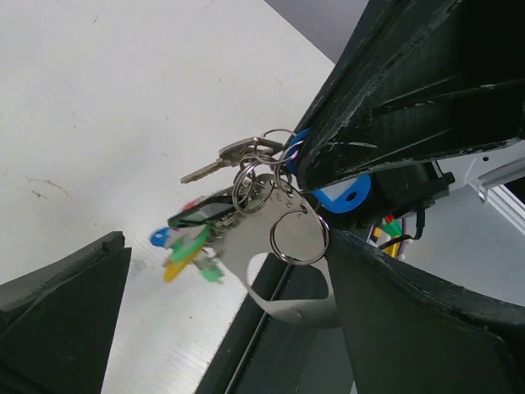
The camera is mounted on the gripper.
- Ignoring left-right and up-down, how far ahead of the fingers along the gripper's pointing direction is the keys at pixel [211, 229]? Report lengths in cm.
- 0.9 cm.
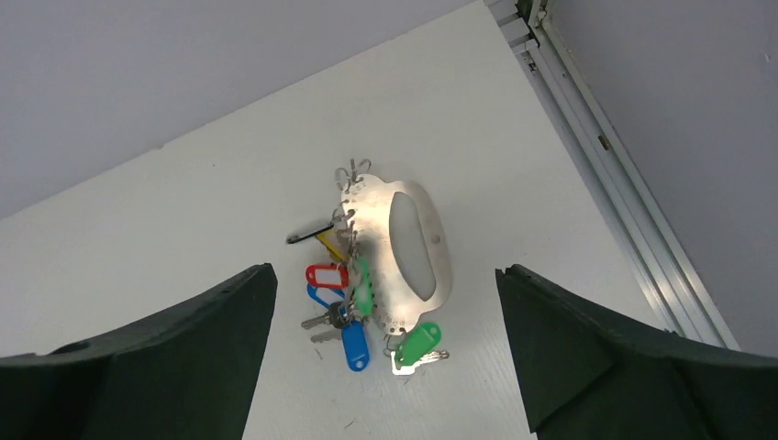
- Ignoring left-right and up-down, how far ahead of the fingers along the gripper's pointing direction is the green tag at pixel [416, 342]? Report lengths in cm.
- 6.5 cm.
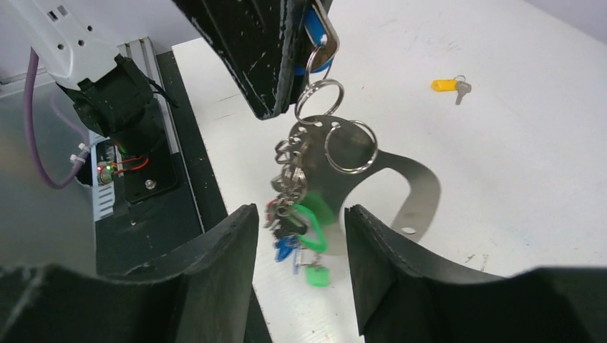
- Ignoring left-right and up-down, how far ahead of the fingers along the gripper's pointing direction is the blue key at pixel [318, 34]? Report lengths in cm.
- 2.1 cm.
